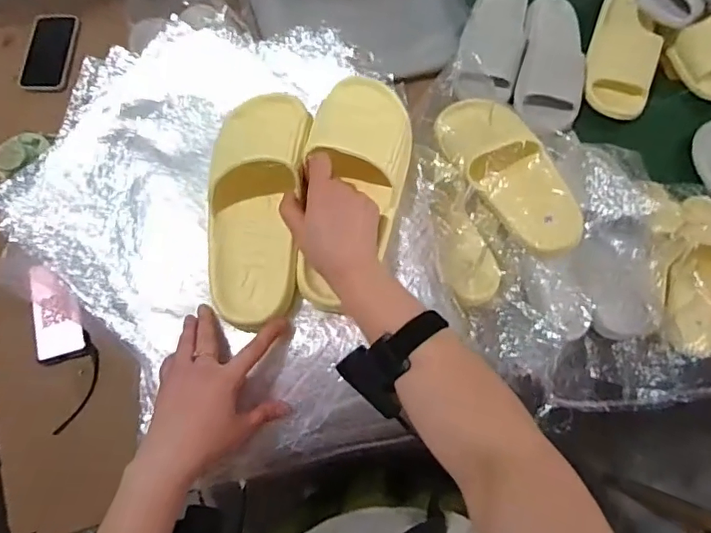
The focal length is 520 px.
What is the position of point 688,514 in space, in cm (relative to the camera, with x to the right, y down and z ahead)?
(69.8, 51.8, 108.7)

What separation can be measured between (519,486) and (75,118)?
62.5cm

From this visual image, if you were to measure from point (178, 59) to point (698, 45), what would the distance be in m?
0.881

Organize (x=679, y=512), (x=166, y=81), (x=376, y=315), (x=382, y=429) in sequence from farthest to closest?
1. (x=679, y=512)
2. (x=166, y=81)
3. (x=382, y=429)
4. (x=376, y=315)

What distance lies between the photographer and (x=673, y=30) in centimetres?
91.5

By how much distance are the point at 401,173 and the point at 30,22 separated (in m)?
0.900

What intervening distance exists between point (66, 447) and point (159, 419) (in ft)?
1.468

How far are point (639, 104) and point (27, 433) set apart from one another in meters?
1.116

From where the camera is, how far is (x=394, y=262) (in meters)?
0.560

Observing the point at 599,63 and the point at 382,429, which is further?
the point at 599,63

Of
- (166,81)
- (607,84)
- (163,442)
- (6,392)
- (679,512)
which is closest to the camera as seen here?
(163,442)

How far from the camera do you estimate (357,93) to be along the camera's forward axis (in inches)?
22.59

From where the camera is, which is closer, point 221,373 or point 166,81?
point 221,373

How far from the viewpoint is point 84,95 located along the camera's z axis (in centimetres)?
63.7

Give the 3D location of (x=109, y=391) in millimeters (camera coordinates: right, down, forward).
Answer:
(-386, 196, 815)

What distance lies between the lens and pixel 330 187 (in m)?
0.506

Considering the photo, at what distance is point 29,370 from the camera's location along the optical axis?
796mm

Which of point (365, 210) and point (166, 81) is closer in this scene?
point (365, 210)

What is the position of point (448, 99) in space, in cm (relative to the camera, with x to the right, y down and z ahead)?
(13.1, -23.6, 73.1)

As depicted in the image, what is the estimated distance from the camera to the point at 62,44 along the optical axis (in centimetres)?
100.3

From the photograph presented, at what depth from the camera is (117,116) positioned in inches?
24.25

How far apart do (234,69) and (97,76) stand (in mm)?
170

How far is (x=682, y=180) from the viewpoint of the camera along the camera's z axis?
34.57 inches
